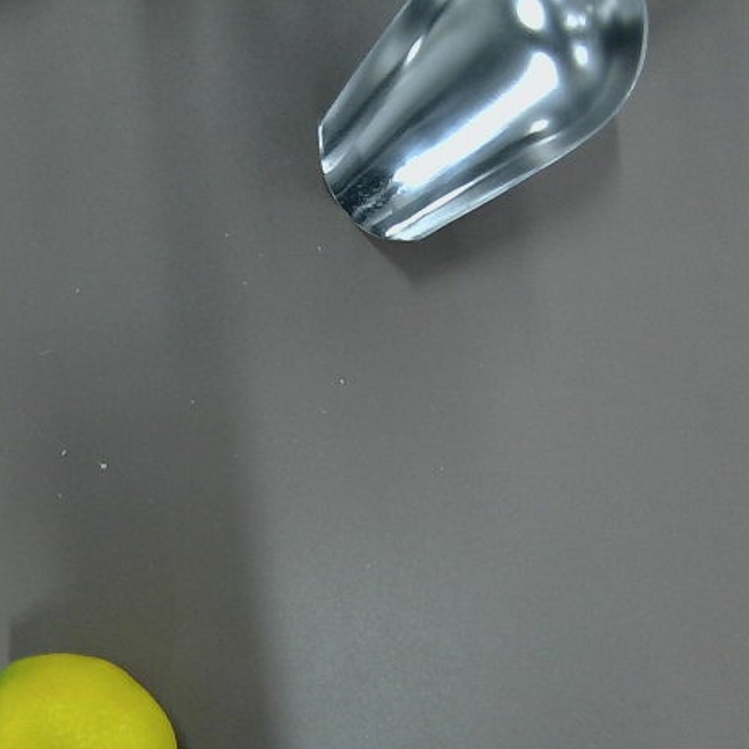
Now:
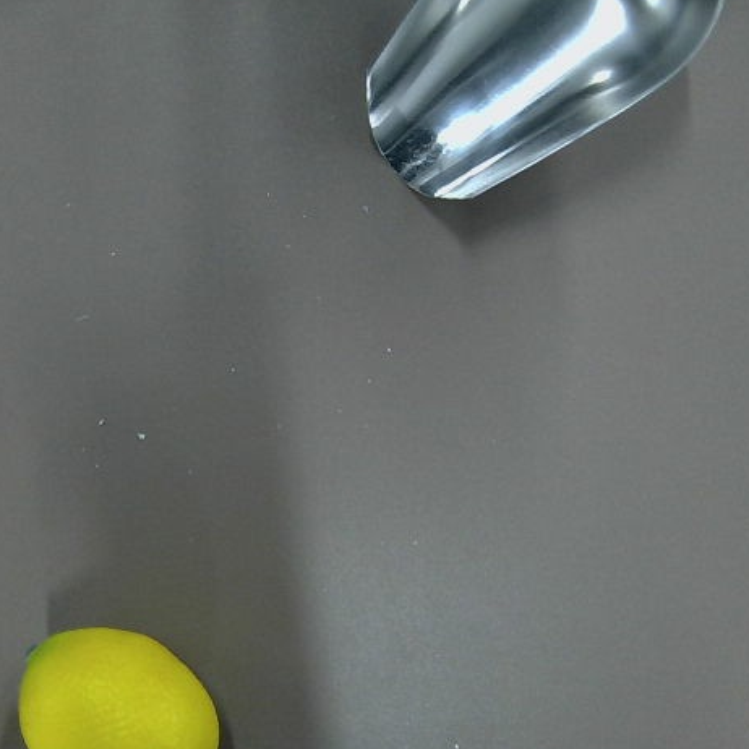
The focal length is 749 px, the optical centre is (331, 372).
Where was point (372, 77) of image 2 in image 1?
[323, 126]
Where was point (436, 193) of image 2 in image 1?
[387, 233]
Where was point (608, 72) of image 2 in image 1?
[546, 122]
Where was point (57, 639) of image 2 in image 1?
[18, 665]
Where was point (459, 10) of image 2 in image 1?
[407, 62]
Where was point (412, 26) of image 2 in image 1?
[362, 78]
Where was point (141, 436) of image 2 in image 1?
[103, 466]
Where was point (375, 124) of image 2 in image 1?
[327, 169]
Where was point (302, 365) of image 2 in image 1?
[259, 396]
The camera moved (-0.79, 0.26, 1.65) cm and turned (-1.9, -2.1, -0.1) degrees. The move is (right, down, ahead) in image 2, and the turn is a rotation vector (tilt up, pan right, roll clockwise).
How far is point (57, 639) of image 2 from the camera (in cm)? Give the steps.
Same point in image 1: (18, 665)
Lens distortion: small
Corrected for the turn = (18, 665) rotated by (1.9, 2.1, 0.1) degrees = (53, 632)
Parallax in y = 632 - 639 = -7 px, too small to triangulate
Depth ~ 31.7 cm
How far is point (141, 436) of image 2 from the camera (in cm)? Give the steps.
Same point in image 1: (103, 466)
Lens distortion: small
Corrected for the turn = (103, 466) rotated by (1.9, 2.1, 0.1) degrees = (133, 440)
Parallax in x = 133 - 141 = -8 px, too small to triangulate
Depth ~ 34.5 cm
